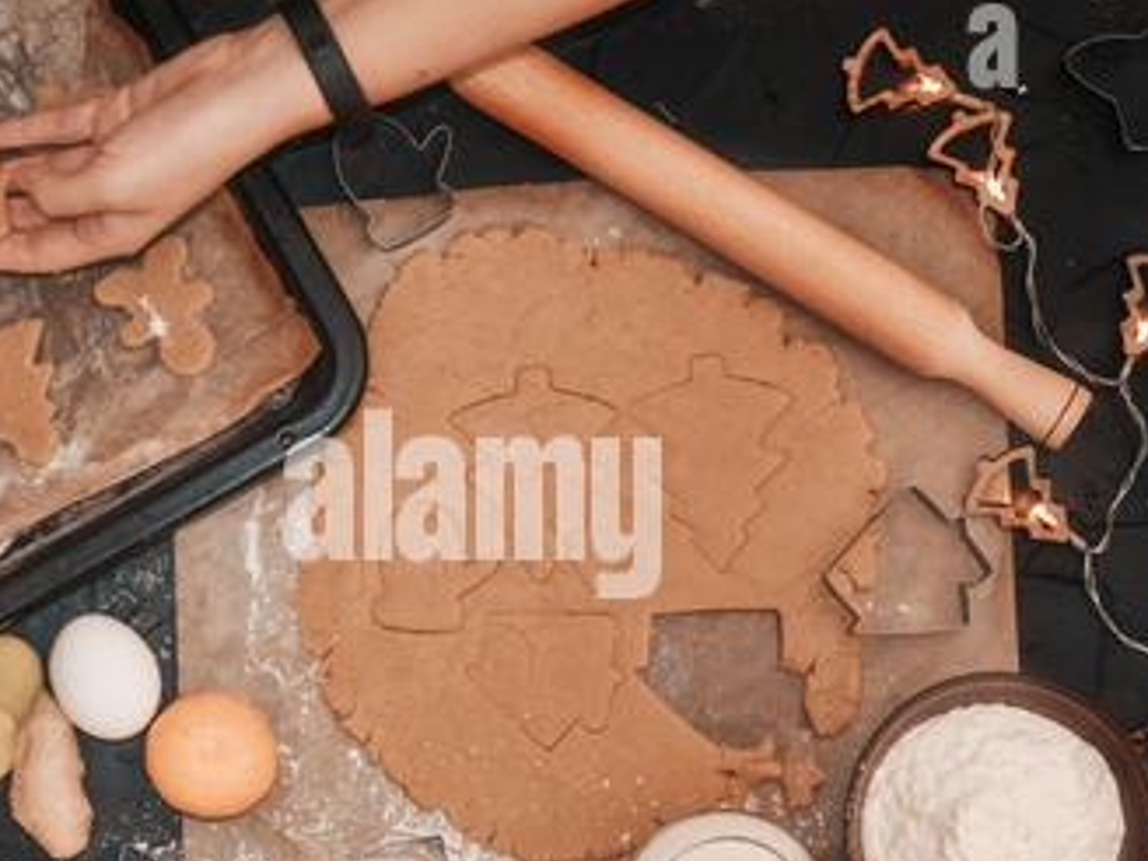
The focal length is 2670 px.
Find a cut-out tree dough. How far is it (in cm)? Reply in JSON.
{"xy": [551, 638], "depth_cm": 118.2}
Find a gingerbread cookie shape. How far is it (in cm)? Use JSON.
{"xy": [715, 442], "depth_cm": 118.5}
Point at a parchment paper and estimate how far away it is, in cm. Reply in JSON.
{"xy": [691, 649], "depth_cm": 118.9}
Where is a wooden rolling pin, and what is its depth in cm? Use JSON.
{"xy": [771, 239], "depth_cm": 115.1}
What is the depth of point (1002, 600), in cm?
118.2
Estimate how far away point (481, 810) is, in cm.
117.7
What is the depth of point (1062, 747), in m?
1.11
